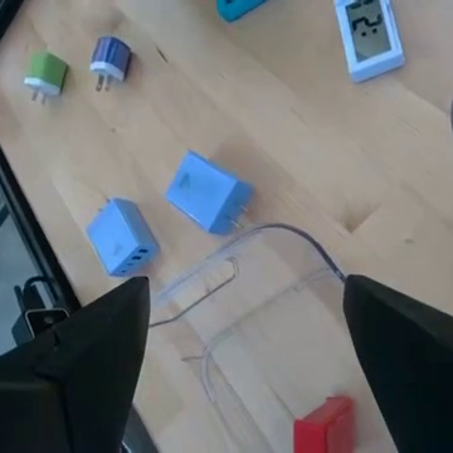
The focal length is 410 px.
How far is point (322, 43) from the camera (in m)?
0.308
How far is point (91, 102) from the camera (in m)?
0.446
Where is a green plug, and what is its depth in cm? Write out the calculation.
Pixel: (48, 67)
Endpoints: (39, 94), (53, 56)
Size in pixels = √((53 − 39)² + (94 − 56)²) = 40 px
True size ≈ 4.5 cm
Depth = focal length × true size / size in pixels = 410 × 4.5 / 40 = 46.1 cm
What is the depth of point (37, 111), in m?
0.501
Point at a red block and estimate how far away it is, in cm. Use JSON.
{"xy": [325, 428], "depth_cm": 21.1}
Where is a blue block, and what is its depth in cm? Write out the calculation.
Pixel: (208, 193)
Endpoints: (175, 176), (240, 215)
Size in pixels = √((240 − 175)² + (215 − 176)²) = 76 px
True size ≈ 6.0 cm
Depth = focal length × true size / size in pixels = 410 × 6.0 / 76 = 32.4 cm
